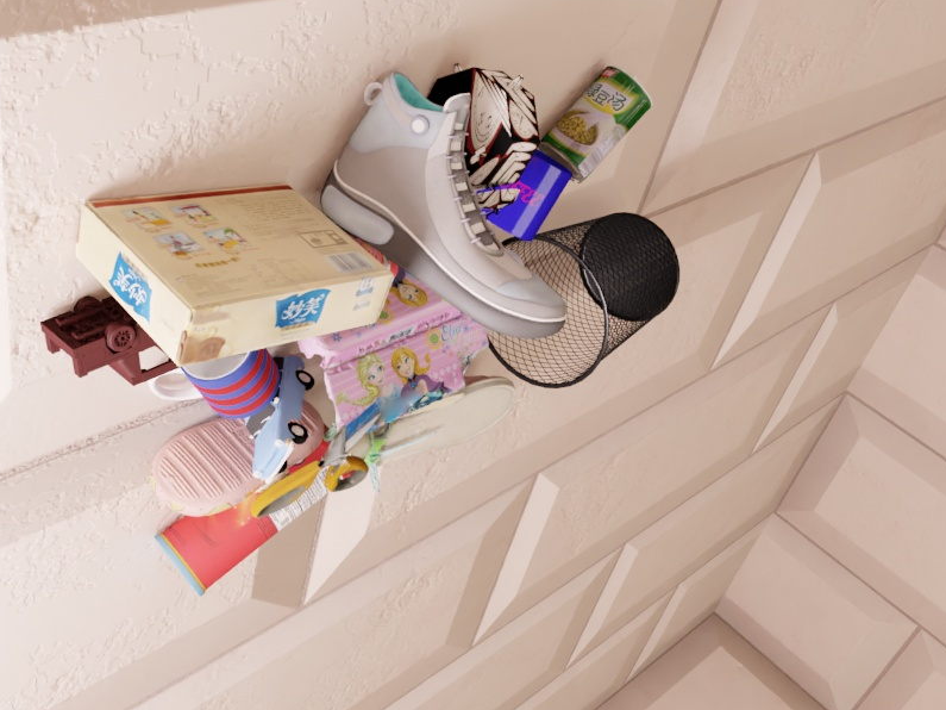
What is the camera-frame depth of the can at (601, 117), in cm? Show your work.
Opposite edges: (633, 79), (557, 163)
Physical size parallel to the image plane ≈ 12.6 cm
Size in the image = sqrt((633 - 557)^2 + (163 - 79)^2) = 113 px
Focal length ≈ 1090 px
Depth = focal length * physical size / size in the image = 1090 * 12.6 / 113 = 121.5 cm
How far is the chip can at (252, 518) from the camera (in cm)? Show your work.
Opposite edges: (173, 562), (344, 441)
Physical size parallel to the image plane ≈ 22.7 cm
Size in the image = sqrt((344 - 173)^2 + (562 - 441)^2) = 209 px
Depth = focal length * physical size / size in the image = 1090 * 22.7 / 209 = 118.4 cm
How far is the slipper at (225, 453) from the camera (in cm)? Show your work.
Opposite edges: (153, 489), (323, 422)
Physical size parallel to the image plane ≈ 18.7 cm
Size in the image = sqrt((323 - 153)^2 + (489 - 422)^2) = 183 px
Depth = focal length * physical size / size in the image = 1090 * 18.7 / 183 = 111.4 cm
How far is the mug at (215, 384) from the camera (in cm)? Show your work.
Opposite edges: (152, 391), (280, 365)
Physical size parallel to the image plane ≈ 12.2 cm
Size in the image = sqrt((280 - 152)^2 + (391 - 365)^2) = 131 px
Depth = focal length * physical size / size in the image = 1090 * 12.2 / 131 = 101.5 cm
